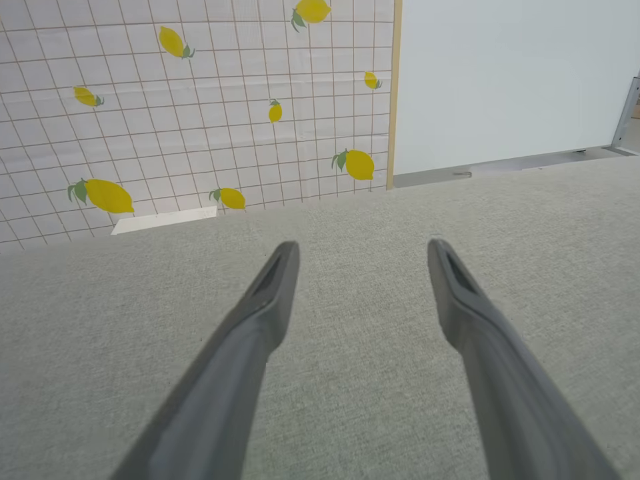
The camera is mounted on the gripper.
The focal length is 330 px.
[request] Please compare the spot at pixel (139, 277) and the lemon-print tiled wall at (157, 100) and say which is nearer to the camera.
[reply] The spot at pixel (139, 277) is nearer the lens.
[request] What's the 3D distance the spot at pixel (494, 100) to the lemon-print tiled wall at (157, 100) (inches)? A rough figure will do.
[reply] Just about 39 inches.
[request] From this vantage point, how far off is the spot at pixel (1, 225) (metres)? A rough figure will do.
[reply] Approximately 0.73 metres.
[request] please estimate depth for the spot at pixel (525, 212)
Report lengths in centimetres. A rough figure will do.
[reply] 28 centimetres.
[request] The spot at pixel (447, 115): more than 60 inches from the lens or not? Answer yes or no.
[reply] no
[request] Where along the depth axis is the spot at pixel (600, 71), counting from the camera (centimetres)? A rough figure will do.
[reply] That's 106 centimetres.
